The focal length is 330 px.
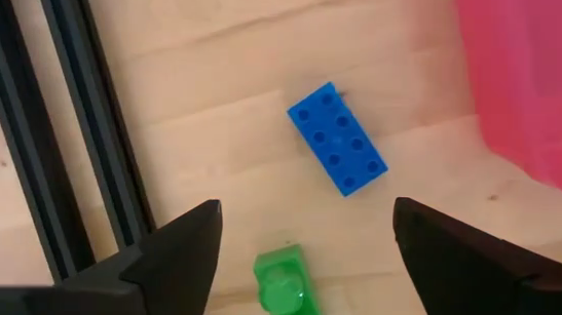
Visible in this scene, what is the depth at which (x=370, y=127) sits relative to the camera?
21.3 cm

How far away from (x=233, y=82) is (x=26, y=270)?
20.1 cm

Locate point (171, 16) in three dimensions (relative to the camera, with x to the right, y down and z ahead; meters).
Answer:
(-0.071, -0.091, 0.213)

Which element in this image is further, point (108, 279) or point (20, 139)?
point (20, 139)

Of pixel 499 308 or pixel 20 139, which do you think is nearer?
pixel 499 308

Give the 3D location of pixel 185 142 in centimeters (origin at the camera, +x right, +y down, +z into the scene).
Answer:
(-6.5, -1.0, 22.5)

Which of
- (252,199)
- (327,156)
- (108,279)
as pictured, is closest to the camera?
(108,279)

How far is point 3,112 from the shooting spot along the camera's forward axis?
0.214m

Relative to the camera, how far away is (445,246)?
0.252ft

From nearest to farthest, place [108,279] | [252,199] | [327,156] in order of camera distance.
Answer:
[108,279]
[327,156]
[252,199]

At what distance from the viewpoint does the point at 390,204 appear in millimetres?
219

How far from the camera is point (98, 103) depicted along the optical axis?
0.207 m

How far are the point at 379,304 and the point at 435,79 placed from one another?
0.154 m

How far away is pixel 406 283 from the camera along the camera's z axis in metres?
0.226

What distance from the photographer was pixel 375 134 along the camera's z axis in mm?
213

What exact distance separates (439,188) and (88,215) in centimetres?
24.2

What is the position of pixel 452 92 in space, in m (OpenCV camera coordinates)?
(0.106, -0.040, 0.204)

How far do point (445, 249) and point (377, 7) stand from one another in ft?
0.556

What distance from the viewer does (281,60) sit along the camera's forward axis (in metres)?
0.211

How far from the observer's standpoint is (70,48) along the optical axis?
0.206 metres

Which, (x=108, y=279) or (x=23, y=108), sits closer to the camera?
(x=108, y=279)

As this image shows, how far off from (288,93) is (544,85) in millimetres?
155

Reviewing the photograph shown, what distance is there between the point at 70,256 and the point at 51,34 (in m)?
0.145
